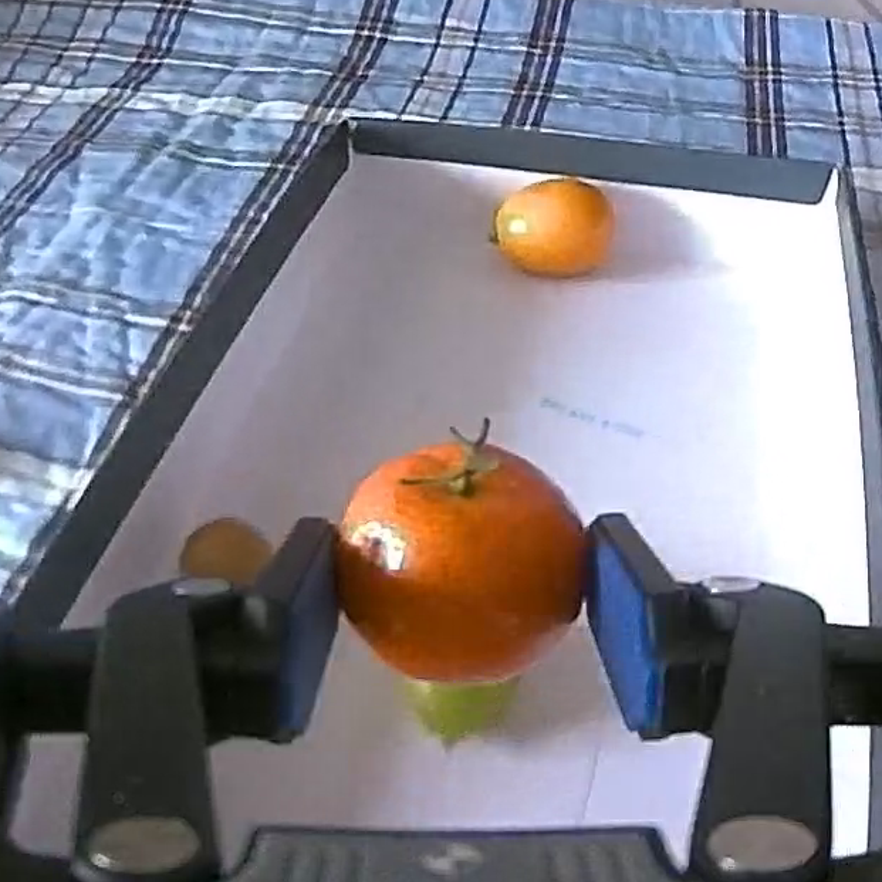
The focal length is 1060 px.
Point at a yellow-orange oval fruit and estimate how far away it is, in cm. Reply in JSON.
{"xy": [553, 225], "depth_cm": 33.1}
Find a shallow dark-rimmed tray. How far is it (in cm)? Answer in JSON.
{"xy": [212, 321], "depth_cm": 27.7}
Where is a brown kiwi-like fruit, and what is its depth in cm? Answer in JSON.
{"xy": [226, 548], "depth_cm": 23.4}
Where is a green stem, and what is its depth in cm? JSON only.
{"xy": [467, 475], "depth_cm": 14.1}
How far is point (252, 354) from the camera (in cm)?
29.3
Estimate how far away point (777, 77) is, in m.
0.46
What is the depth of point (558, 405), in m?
0.30
